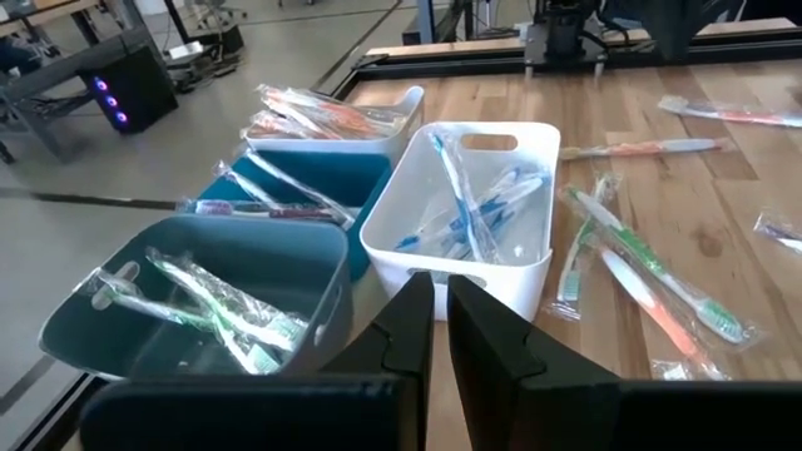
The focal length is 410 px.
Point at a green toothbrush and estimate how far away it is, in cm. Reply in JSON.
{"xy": [714, 315], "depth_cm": 28.3}
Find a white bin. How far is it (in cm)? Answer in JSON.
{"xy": [510, 281], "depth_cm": 26.9}
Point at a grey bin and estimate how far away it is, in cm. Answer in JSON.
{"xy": [280, 258], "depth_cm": 35.7}
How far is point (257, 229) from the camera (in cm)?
34.9
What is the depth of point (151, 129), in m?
3.084
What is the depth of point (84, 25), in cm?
302.1
